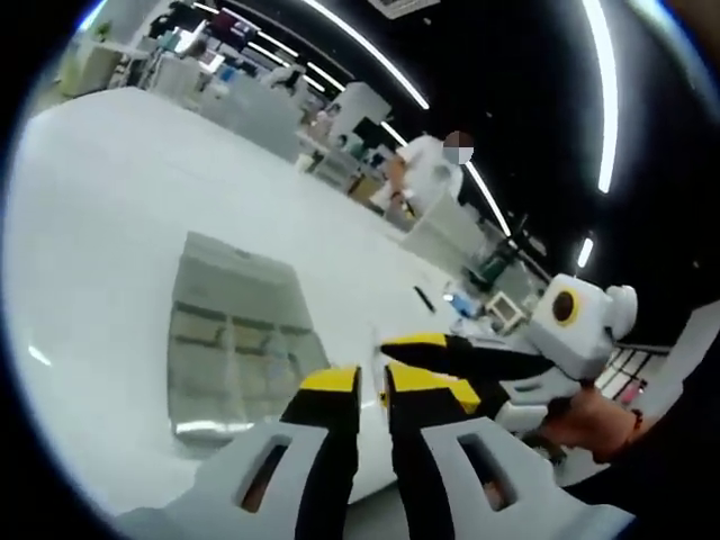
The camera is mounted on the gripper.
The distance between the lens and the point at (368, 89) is 14.1 ft.
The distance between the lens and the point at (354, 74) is 13.6 ft.
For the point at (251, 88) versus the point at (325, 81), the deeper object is the point at (325, 81).
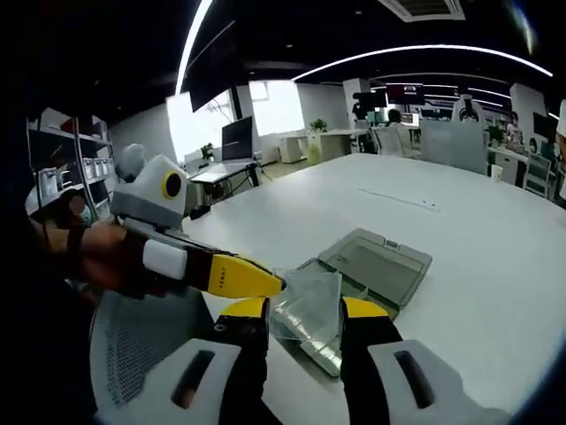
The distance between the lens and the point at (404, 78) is 12.3 ft.
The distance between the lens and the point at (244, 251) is 1.4 ft.
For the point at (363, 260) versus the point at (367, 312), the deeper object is the point at (363, 260).
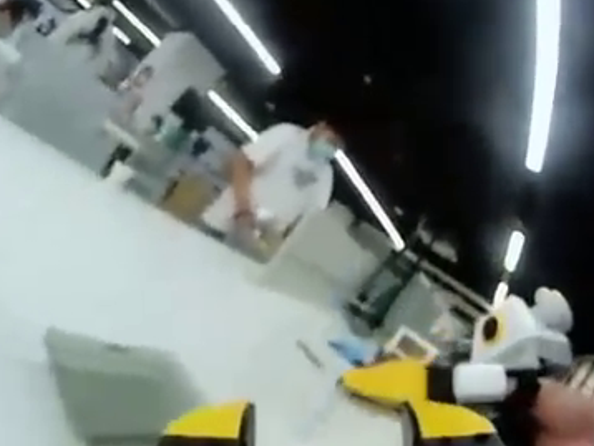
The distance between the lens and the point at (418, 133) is 12.8 ft.
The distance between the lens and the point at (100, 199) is 2.7 ft.
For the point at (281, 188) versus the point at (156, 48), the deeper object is the point at (156, 48).
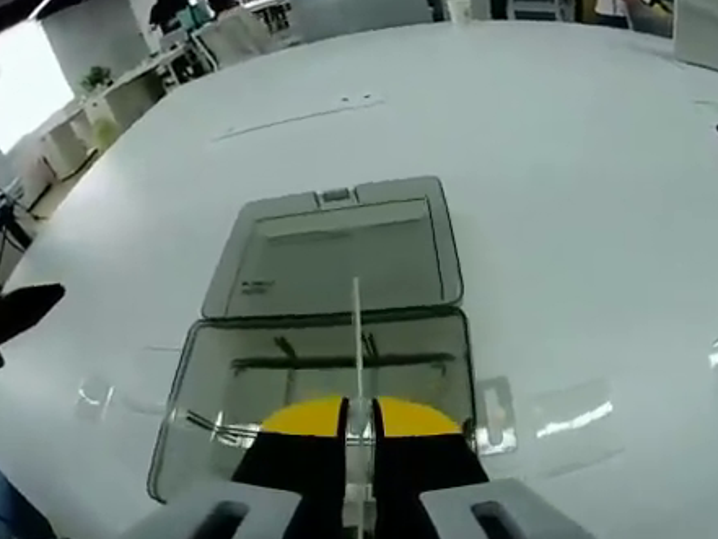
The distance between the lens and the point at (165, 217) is 1.3 ft.
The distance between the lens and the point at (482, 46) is 1.9 ft.
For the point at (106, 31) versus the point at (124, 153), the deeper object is the point at (106, 31).
